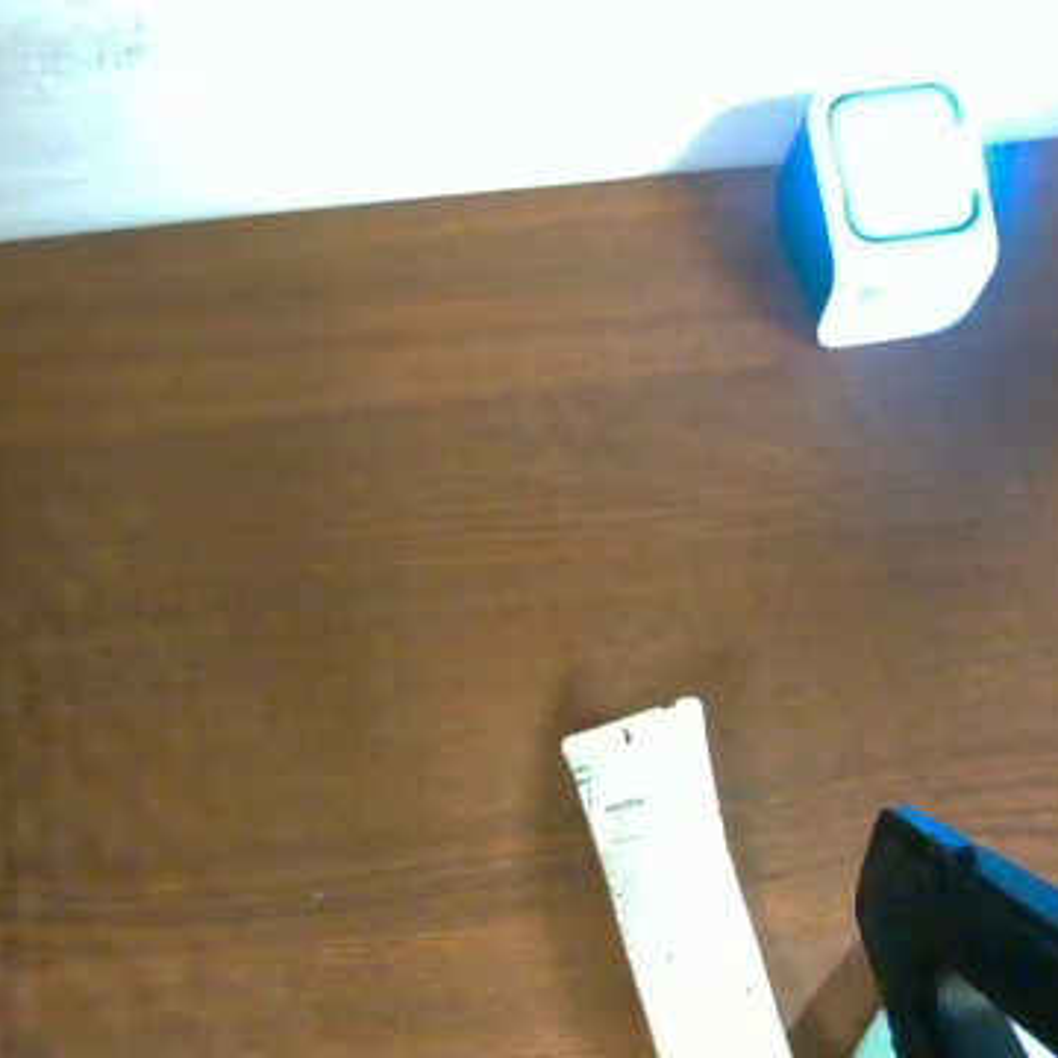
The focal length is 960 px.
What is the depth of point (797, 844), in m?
0.446
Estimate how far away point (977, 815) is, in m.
0.447
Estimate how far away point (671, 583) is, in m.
0.502
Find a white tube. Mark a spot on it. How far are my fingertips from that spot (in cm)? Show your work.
Where the fingertips would meet: pixel (388, 868), depth ≈ 9.5 cm
White tube: pixel (639, 759), depth ≈ 44.1 cm
Forward = object depth − fingertip depth = 44.1 − 9.5 = 34.6 cm
Right of the fingertips ≈ 11.2 cm
Down from the fingertips ≈ 7.2 cm
Distance = √(forward² + right² + down²) = √(34.6² + 11.2² + 7.2²) = 37.1 cm
